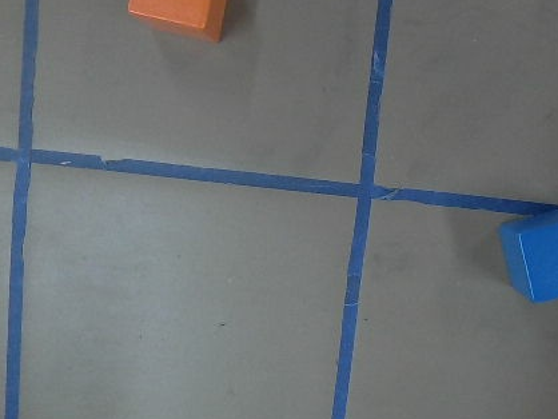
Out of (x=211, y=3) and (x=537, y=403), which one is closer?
(x=211, y=3)

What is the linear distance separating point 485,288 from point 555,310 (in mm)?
55

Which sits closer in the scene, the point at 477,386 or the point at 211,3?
the point at 211,3

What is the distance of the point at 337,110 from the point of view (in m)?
0.44

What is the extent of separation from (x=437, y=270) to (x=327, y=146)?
12.0 cm

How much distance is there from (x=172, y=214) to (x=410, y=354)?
203 millimetres

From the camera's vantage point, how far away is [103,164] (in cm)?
45.8

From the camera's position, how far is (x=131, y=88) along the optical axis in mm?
451

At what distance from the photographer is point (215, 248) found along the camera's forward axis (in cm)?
45.5

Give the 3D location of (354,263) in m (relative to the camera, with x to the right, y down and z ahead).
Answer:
(0.055, 0.039, 0.446)

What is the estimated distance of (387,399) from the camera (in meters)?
0.45

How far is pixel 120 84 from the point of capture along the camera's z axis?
452 mm

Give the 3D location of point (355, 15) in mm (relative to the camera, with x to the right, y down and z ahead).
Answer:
(54, -135, 432)

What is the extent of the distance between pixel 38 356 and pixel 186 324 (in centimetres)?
11.4

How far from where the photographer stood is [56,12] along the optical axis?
1.482 feet

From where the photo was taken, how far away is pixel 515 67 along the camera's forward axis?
0.42 meters

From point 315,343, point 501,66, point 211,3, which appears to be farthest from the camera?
point 315,343

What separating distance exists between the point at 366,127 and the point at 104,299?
22.9cm

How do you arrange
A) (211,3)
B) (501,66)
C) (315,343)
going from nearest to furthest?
1. (211,3)
2. (501,66)
3. (315,343)

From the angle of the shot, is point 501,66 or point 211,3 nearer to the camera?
point 211,3

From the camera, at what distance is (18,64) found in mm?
457

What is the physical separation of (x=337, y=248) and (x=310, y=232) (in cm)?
2.3

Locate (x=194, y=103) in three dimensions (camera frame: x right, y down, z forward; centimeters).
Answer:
(-5.9, -7.5, 44.8)
